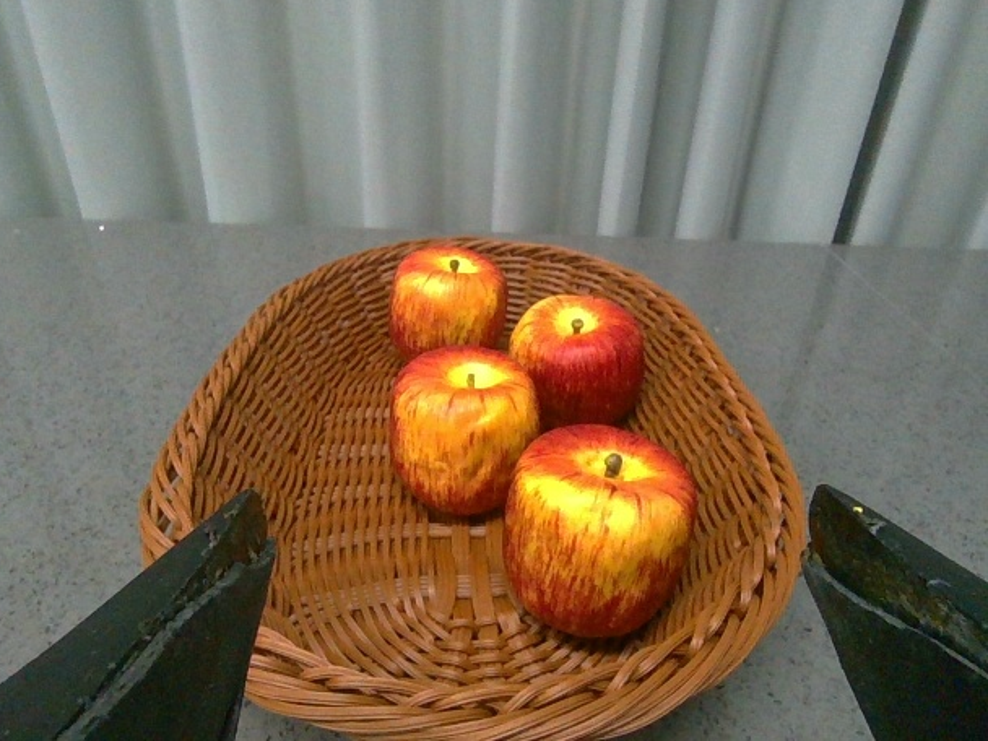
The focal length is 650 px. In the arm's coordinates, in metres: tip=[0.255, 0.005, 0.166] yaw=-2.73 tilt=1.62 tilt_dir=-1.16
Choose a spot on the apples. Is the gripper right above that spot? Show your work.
Apples: at (598, 522)
Spot straight below the gripper: below the image
Offset right in the image: about 0.032 m
Offset up in the image: about 0.074 m
Image right, in the arm's axes = (cos(yaw), sin(yaw)) = (cos(-2.73), sin(-2.73)) = (-0.916, -0.400)
Image up, in the arm's axes = (-sin(yaw), cos(yaw)) = (0.400, -0.916)
Move = offset right * image right + offset up * image up = 0.032 * (-0.916, -0.400) + 0.074 * (0.400, -0.916) = (0.000, -0.081) m
Target = tip + move = (0.255, 0.005) + (0.000, -0.081) = (0.255, -0.076) m
Distance to move = sqrt(0.000^2 + (-0.081)^2) = 0.081 m
Lined up (within 0.02 m)? 0.081 >= 0.02, so no
